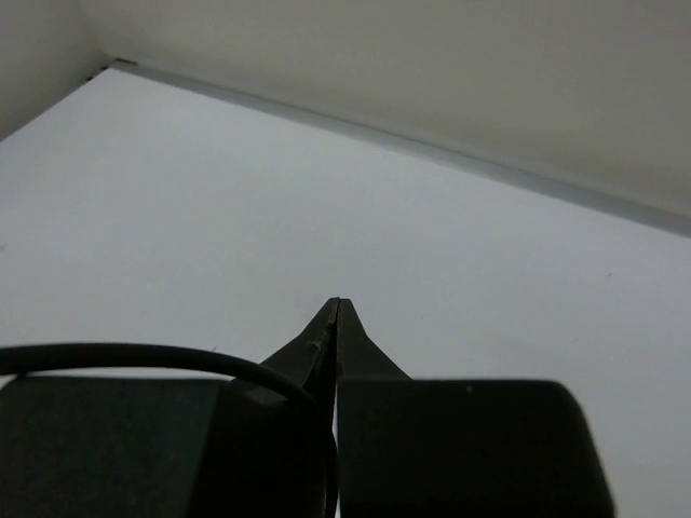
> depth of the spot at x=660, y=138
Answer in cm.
Around 35.6 cm
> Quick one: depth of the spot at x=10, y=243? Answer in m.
Around 0.412 m
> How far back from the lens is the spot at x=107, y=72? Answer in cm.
Around 59.4 cm
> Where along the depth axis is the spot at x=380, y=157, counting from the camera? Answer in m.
Around 0.452 m
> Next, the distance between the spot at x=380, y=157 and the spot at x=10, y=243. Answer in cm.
Around 38.0 cm
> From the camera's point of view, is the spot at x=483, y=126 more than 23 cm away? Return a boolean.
True
